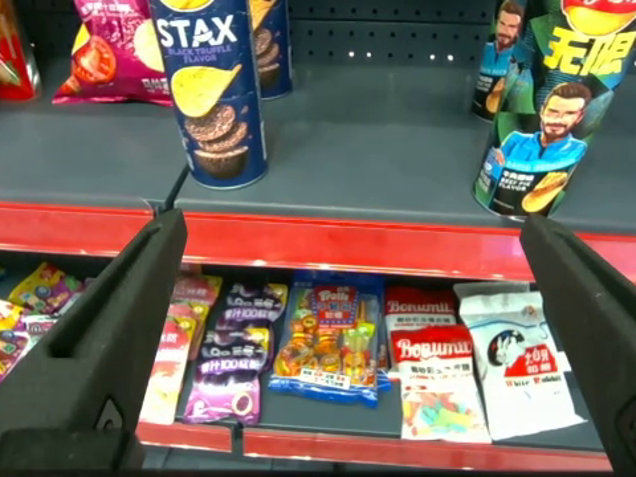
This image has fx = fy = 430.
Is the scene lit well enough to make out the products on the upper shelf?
Yes, the upper shelf is brightly lit and its products are easy to see.
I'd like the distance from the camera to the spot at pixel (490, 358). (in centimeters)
64.8 cm
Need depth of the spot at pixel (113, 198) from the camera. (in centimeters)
34.7 cm
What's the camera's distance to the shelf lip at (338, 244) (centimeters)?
32.9 cm
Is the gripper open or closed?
The gripper is open, with its two dark fingers spread wide apart.
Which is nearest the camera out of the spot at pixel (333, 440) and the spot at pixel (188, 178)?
the spot at pixel (188, 178)
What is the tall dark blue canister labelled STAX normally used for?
Holding potato chips
